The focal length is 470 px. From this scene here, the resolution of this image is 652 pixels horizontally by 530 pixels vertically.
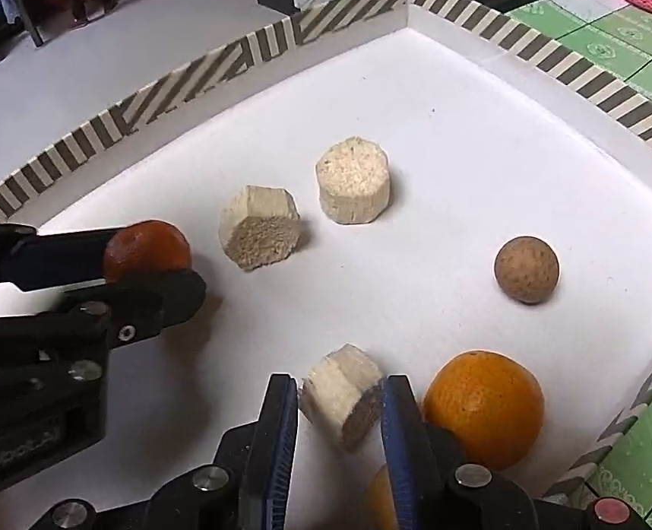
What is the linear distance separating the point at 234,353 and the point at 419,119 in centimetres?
13.6

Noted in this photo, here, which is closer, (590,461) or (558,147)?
(590,461)

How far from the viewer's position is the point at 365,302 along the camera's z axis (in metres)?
0.162

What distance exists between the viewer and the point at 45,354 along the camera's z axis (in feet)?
0.306

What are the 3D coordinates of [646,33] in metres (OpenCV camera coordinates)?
(0.243, -0.178, 0.262)

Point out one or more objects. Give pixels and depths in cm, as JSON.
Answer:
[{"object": "beige chunk", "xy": [343, 404], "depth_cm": 12.0}, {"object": "bright orange", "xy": [484, 407], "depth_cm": 10.9}]

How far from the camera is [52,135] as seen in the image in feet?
5.878

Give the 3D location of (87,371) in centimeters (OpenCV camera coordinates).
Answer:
(-5.1, 2.3, 8.9)

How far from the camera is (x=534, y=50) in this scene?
0.193 metres

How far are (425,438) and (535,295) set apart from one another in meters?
0.077

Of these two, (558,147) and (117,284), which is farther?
(558,147)

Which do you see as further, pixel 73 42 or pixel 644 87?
pixel 73 42

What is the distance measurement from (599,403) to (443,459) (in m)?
0.078

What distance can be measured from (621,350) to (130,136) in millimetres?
227

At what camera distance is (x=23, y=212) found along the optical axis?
0.193m

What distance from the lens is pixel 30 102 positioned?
2.100 metres

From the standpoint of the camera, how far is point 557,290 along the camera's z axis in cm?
15.3

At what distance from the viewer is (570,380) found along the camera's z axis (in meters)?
0.135
